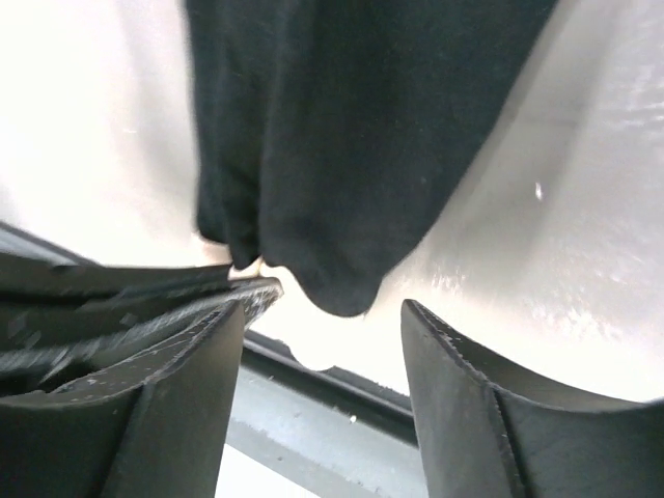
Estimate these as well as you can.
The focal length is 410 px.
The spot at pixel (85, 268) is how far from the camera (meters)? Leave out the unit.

0.146

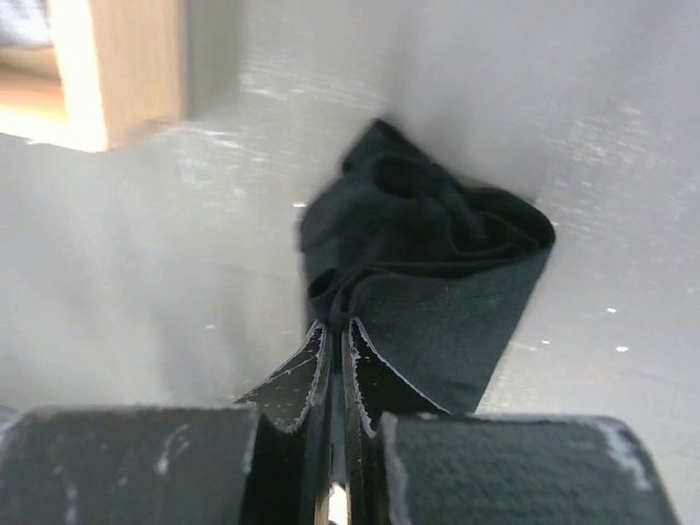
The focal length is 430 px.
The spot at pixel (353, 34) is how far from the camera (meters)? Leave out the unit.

0.144

